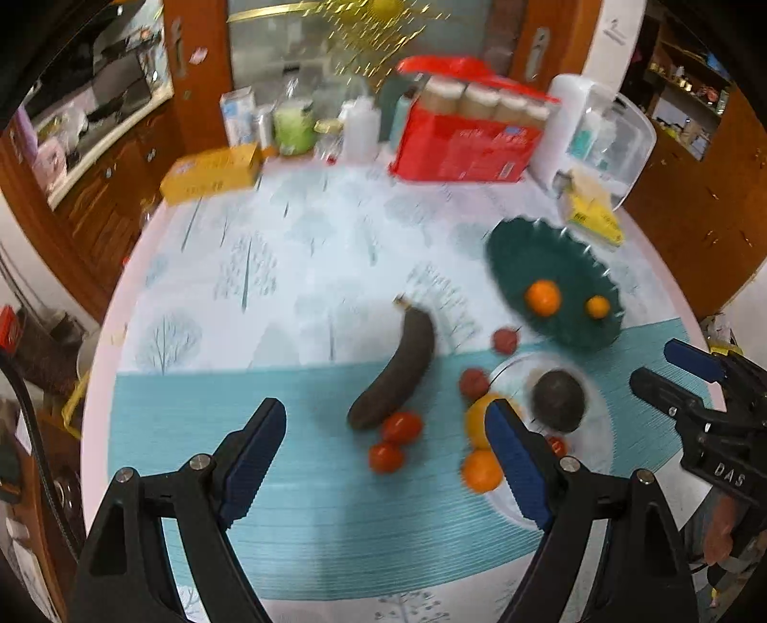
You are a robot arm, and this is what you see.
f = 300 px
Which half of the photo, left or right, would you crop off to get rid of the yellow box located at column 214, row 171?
left

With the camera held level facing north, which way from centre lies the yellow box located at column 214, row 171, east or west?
west

